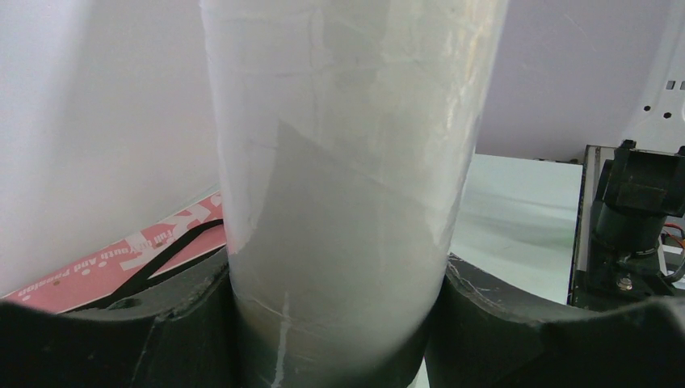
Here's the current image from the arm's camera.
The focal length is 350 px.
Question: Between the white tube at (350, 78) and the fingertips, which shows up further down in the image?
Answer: the fingertips

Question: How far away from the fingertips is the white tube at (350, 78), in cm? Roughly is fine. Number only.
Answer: 10

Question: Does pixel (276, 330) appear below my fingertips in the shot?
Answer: yes

